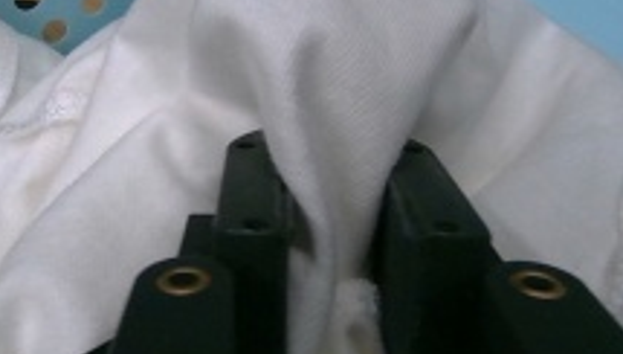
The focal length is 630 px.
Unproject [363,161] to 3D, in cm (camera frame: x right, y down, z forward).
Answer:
(0.7, -0.2, 9.2)

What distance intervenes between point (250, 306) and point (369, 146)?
0.030m

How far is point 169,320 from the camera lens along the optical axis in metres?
0.063

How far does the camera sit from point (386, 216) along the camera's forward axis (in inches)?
3.52

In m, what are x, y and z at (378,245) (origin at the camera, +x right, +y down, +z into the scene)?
(0.009, 0.010, 0.093)

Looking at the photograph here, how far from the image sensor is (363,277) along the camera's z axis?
93 millimetres

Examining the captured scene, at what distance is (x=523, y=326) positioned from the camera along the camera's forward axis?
0.065m

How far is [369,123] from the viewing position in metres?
0.092

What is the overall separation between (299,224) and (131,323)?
31 millimetres

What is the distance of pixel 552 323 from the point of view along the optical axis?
0.065 metres

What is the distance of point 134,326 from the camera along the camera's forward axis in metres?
0.062

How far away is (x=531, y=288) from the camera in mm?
74

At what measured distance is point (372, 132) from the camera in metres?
0.093

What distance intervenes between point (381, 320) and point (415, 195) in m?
0.019

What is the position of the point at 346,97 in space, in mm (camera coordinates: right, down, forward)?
(5, -12, 92)
